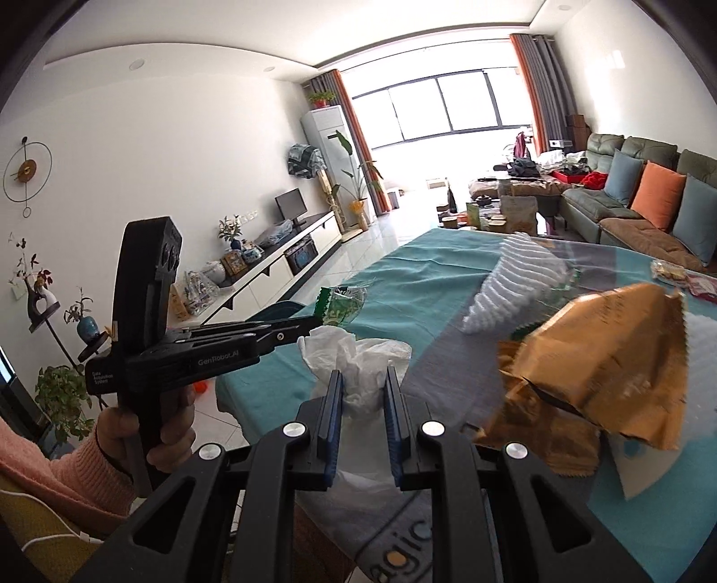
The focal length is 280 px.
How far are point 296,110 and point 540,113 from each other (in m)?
3.171

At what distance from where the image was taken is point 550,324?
0.442 feet

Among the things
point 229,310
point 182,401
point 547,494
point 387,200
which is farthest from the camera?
point 387,200

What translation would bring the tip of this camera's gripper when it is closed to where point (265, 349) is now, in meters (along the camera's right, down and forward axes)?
(-0.064, -0.011, 0.042)

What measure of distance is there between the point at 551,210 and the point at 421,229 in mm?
1397

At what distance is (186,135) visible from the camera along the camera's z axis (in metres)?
1.583

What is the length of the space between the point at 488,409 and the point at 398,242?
8.711 ft

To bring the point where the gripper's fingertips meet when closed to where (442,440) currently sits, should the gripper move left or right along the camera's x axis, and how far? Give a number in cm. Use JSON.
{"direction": "right", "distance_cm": 2.1}

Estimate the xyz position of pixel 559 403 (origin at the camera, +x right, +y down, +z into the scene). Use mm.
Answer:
(99, 46, 106)

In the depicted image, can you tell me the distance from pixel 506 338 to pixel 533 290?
0.056m

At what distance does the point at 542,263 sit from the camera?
7.83 inches

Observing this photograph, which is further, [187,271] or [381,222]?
[381,222]

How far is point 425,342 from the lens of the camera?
0.256 metres

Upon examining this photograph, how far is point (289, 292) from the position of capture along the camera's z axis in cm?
225.3

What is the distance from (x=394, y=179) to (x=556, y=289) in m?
5.093

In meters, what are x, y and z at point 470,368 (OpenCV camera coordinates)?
(0.090, 0.048, 0.212)

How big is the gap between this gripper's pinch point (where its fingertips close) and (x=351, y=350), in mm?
19

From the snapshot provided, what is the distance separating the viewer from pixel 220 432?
1146 mm

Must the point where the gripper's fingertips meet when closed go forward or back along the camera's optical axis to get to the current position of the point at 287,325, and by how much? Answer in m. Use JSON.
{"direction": "forward", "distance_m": 0.072}

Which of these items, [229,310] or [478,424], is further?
[229,310]

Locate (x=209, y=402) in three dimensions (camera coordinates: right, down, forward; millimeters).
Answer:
(-891, 540, 1376)

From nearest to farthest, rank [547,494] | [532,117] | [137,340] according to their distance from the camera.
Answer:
[547,494] → [137,340] → [532,117]

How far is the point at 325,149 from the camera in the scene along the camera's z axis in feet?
9.886

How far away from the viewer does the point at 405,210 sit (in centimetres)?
373.6

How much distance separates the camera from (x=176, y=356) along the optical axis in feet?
0.386

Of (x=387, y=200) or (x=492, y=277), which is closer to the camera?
(x=492, y=277)

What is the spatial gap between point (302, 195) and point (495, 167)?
2630 mm
